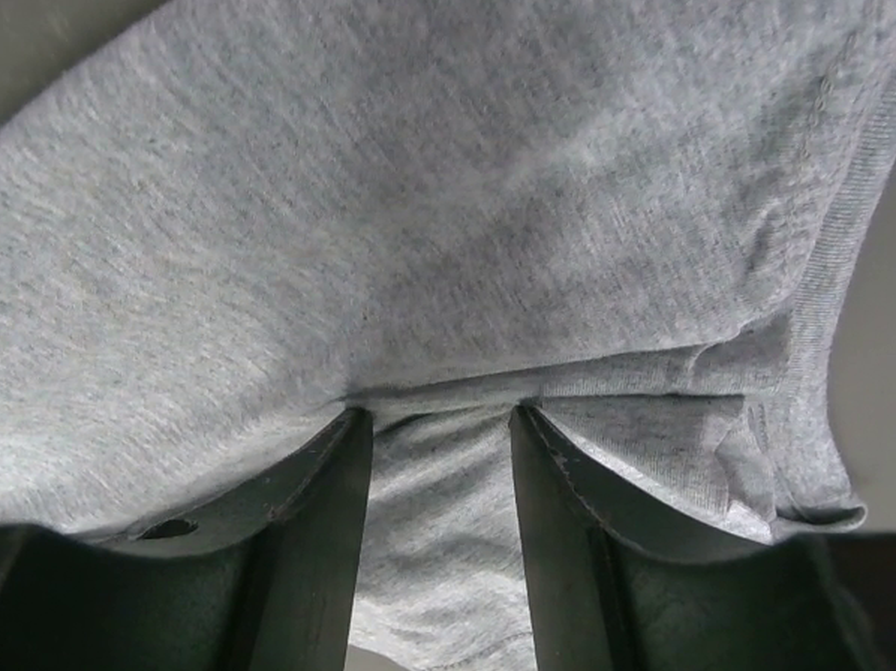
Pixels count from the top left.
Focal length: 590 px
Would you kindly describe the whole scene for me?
This is a close-up view of soft, heathered grey fabric, possibly a garment, with folds and a stitched, ribbed-looking edge on the right. Two dark gripper fingers come in from the bottom, with their tips at a fold in the fabric. A plain greyish surface shows around the edges.
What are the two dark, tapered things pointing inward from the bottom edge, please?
The gripper's fingers
fingertips—the grey cloth at <426, 196> distance in millimetres?
60 mm
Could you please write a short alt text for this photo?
A robot gripper's two dark fingers reach toward a crumpled grey piece of fabric on a plain surface.
